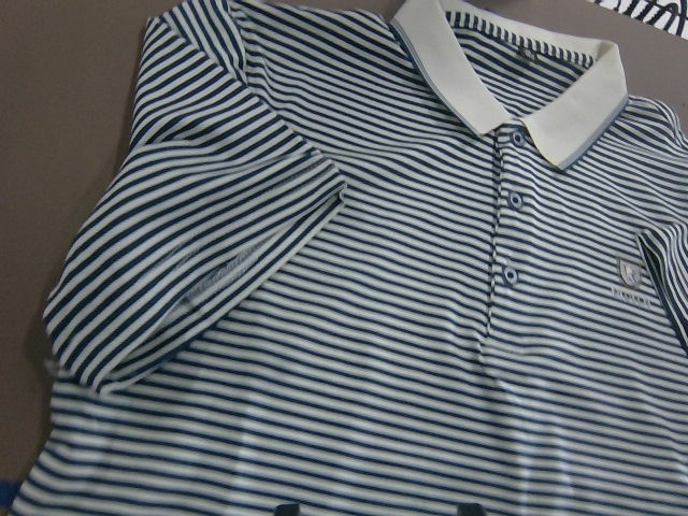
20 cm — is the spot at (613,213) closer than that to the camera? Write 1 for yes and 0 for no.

0

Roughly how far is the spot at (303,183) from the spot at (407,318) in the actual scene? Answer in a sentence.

The spot at (303,183) and the spot at (407,318) sit about 9.1 cm from each other.

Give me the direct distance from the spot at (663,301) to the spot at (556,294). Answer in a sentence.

The actual distance between the spot at (663,301) and the spot at (556,294) is close to 8.8 cm.

